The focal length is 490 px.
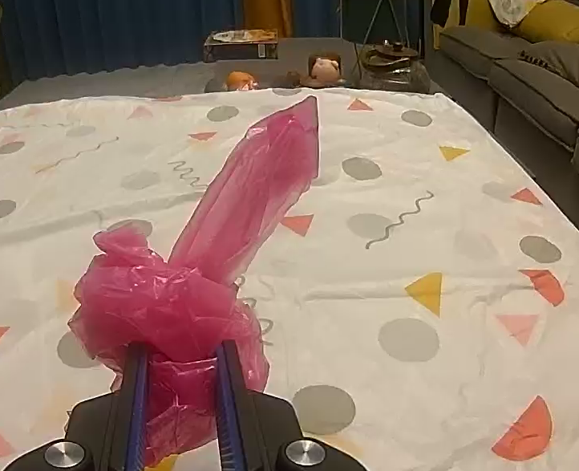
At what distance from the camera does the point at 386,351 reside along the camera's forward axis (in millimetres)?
235

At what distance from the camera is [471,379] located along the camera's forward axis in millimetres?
219

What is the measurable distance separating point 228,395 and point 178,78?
2.942 meters

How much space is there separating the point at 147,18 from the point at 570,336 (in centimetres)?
316.9

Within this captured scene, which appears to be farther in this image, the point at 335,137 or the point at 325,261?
the point at 335,137

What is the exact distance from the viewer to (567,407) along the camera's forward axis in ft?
0.664

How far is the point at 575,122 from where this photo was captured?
1.352 m

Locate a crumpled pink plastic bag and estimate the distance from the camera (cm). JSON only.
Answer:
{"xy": [176, 310], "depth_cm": 11.3}

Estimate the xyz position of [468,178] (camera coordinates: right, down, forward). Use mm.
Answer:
(148, -45, 386)

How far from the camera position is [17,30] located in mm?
2759

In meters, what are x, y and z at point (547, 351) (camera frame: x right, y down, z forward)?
(0.139, 0.058, 0.233)

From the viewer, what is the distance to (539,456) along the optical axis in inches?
7.16

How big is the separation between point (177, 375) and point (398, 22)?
128.3cm

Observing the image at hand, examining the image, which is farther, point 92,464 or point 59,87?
point 59,87

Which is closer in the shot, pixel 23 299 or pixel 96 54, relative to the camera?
pixel 23 299

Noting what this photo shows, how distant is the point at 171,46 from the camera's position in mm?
2995

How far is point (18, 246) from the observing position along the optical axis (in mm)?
295

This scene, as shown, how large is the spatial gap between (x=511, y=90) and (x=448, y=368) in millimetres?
1795
